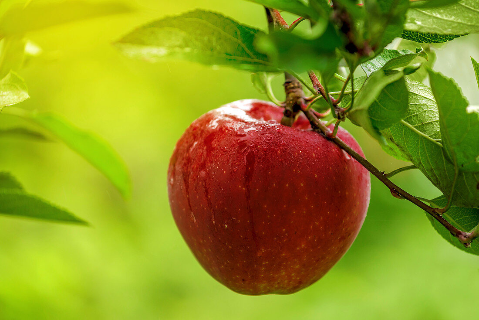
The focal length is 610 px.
| pixel (189, 21) camera distance | 8 inches. |
| the green leaf at (197, 42) camera distance | 8 inches. |
| the red apple camera distance | 10 inches. |
| the leaf stem at (399, 171) camera distance | 9 inches. |
| pixel (325, 202) camera distance | 10 inches. |
